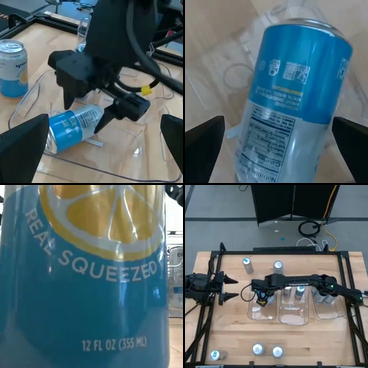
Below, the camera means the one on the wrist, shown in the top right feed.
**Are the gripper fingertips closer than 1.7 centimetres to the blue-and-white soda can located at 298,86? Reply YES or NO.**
NO

